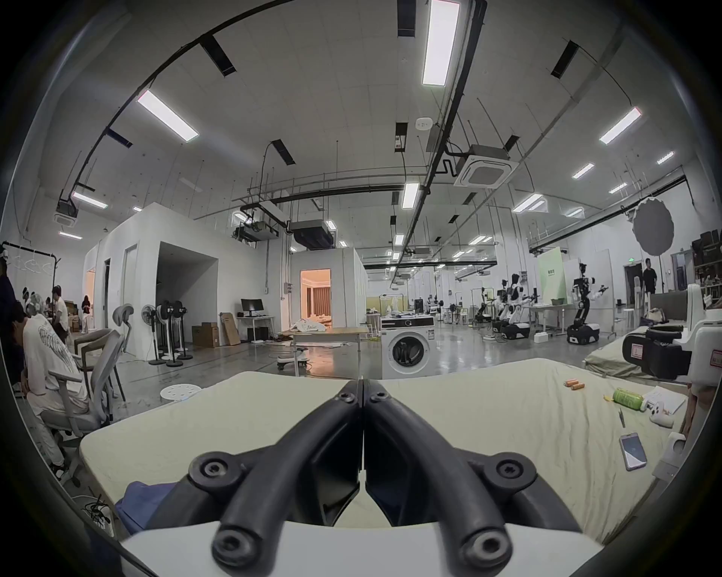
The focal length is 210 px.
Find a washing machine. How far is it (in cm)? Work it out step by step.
Pixel: (410, 351)
Endpoints: (381, 348), (435, 345)
Size in pixels = sqrt((435 - 381)^2 + (348 - 345)^2) = 54 px
Real size: about 60.3 cm
Distance from the camera = focal length * real size / size in pixels = 210 * 60.3 / 54 = 234.5 cm
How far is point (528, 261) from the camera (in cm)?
603.0
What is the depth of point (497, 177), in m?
3.230
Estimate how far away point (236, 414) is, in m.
0.649
